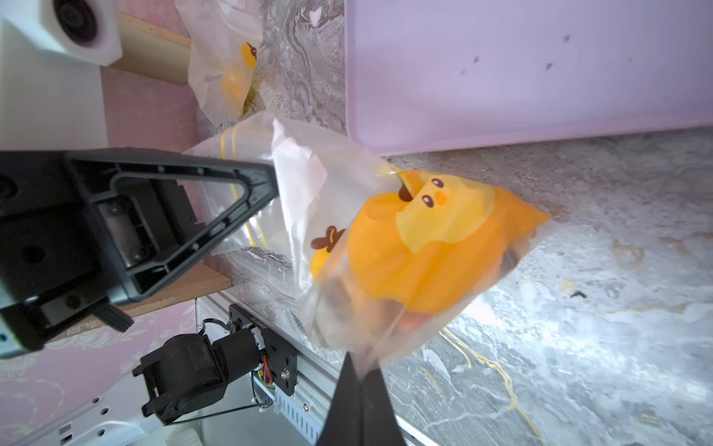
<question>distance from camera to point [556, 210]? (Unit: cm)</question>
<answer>Its depth is about 16.2 cm.</answer>
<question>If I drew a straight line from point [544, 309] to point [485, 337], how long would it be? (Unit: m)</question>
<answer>Roughly 0.047 m in a straight line.</answer>
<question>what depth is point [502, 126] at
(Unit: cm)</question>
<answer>The depth is 17.4 cm.</answer>
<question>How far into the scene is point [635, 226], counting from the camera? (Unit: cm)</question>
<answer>Maybe 14.0 cm.</answer>
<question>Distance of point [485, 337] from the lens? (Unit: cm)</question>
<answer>The depth is 19.7 cm.</answer>
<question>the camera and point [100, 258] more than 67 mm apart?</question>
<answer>Yes</answer>
